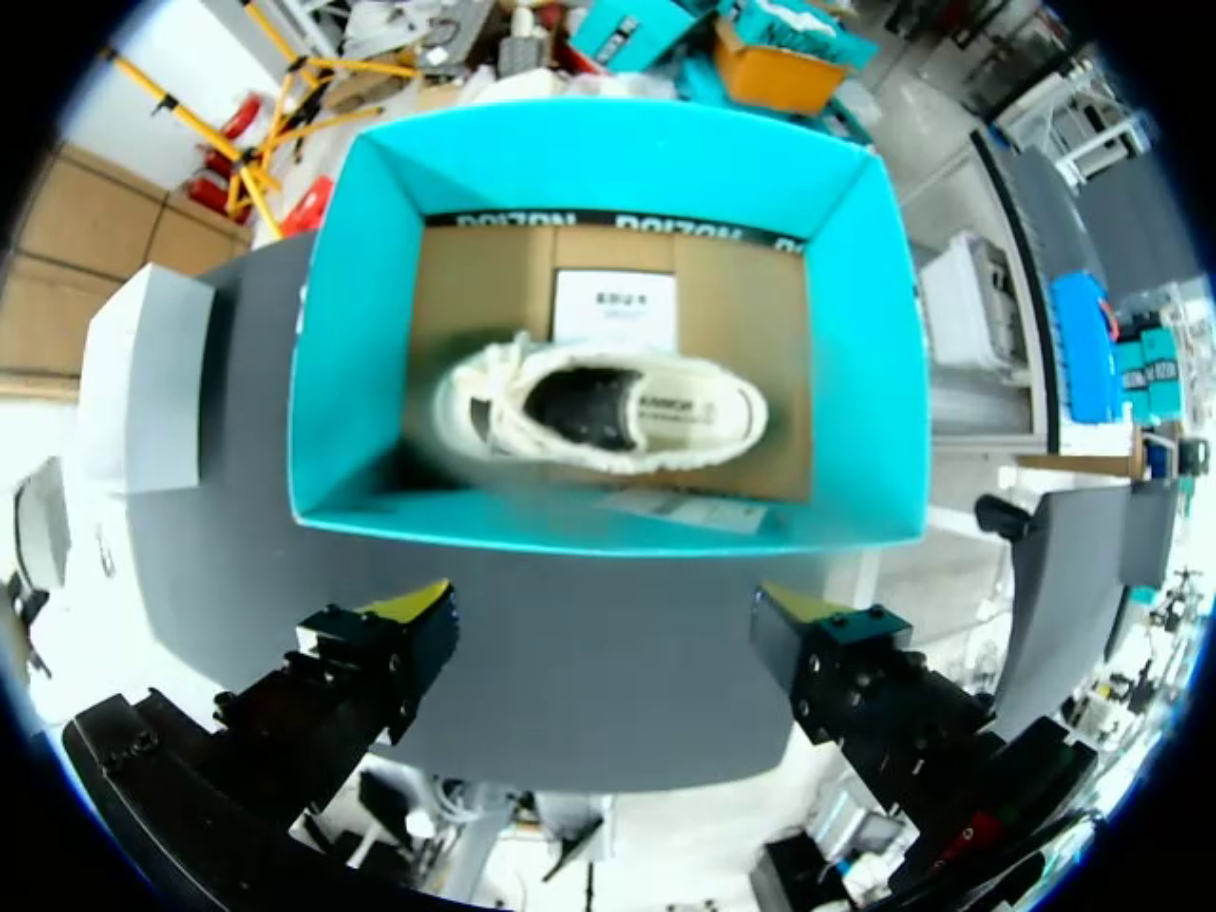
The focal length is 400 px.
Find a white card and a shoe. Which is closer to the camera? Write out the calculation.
White card: pixel (601, 304), depth ≈ 34.6 cm
Shoe: pixel (614, 409), depth ≈ 28.1 cm
Depths: 28.1 < 34.6
Closer: shoe
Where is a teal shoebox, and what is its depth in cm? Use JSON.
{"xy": [424, 170], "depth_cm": 25.1}
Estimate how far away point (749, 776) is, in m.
0.358
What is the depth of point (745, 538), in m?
0.207
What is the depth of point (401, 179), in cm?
25.8
